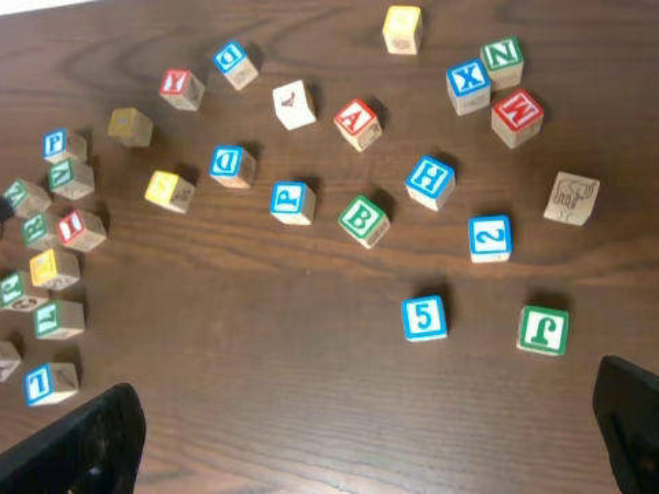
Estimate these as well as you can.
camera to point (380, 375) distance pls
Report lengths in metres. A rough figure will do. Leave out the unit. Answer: 0.36
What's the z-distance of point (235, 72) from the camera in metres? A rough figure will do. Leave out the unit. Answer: 0.46
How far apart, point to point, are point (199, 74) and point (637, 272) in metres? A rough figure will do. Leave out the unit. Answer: 0.47
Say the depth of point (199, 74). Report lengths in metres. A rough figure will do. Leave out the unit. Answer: 0.50
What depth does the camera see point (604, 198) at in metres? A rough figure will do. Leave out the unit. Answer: 0.34
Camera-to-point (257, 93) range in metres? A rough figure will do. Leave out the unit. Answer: 0.47
